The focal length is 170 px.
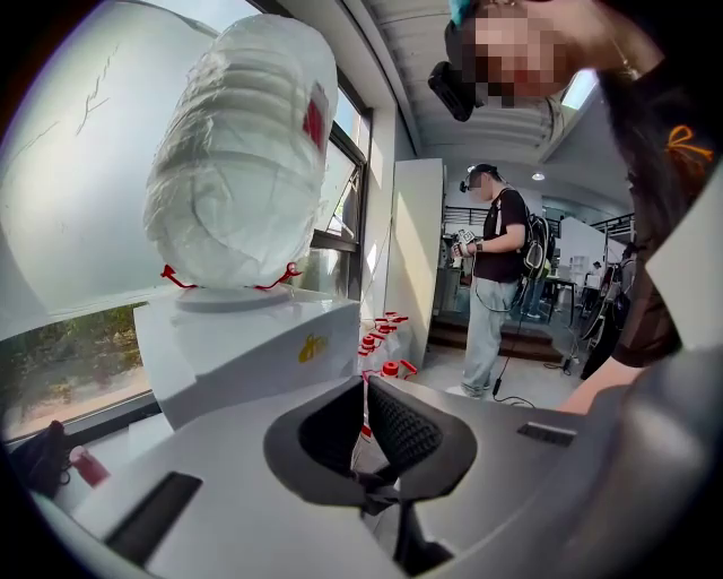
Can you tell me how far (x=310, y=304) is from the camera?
0.232 m

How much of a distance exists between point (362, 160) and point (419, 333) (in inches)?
63.95

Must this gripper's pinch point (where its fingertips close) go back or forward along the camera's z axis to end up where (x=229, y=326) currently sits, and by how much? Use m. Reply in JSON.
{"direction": "forward", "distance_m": 0.023}

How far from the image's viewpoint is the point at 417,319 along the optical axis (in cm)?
143.4

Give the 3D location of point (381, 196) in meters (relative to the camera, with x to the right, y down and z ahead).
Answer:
(0.147, -0.845, 1.390)

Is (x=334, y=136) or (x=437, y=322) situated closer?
(x=334, y=136)

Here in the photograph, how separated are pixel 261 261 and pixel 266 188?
3.09 inches

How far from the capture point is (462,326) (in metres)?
1.948

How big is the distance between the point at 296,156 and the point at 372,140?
1763mm

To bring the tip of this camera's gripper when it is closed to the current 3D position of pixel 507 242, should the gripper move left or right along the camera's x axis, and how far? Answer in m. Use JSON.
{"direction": "right", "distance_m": 0.762}

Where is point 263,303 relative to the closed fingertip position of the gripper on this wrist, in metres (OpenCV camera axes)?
(-0.132, -0.039, 0.082)

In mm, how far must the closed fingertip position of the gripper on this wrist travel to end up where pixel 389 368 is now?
600

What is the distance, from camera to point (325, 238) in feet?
3.690

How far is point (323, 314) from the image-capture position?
7.88 inches

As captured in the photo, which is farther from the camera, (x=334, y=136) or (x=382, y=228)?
(x=382, y=228)

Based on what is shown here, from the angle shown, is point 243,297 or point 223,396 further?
point 243,297

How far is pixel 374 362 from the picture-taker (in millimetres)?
838

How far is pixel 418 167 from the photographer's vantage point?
1218 millimetres

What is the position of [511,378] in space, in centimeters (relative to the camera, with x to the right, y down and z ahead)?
(136.2, 80.4, 119.9)

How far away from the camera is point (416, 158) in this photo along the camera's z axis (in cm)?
213.0

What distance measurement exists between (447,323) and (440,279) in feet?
2.520

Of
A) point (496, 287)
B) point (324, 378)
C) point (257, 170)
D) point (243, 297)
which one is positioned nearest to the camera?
point (257, 170)

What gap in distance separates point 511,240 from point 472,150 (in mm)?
2203

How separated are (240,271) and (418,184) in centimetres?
150.3

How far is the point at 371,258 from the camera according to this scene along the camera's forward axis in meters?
1.506

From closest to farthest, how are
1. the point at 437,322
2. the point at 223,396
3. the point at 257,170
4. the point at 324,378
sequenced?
the point at 223,396, the point at 257,170, the point at 324,378, the point at 437,322

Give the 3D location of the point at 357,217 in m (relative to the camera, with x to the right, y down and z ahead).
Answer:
(-0.063, -0.661, 1.449)
